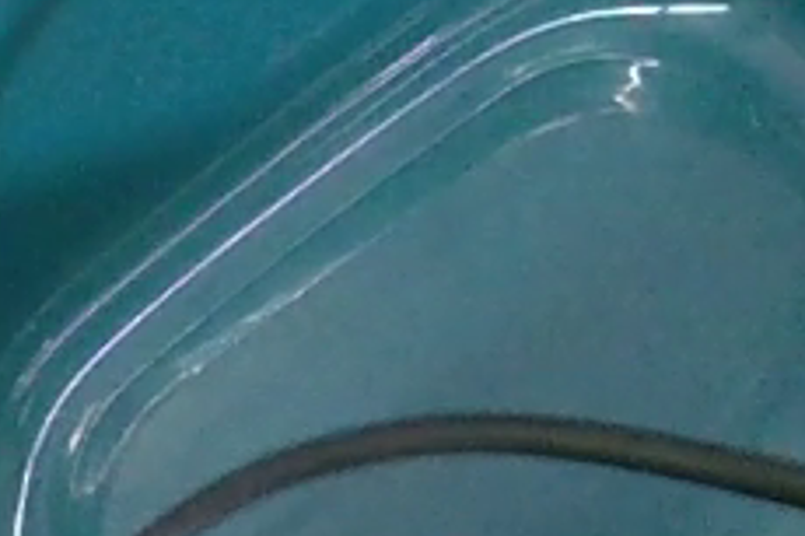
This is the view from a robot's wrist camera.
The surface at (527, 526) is 0.0 in above the work surface.
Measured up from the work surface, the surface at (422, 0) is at 0.7 in.
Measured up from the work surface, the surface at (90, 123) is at 1.5 in.
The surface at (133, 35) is 1.8 in above the work surface.
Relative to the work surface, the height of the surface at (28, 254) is 1.1 in.
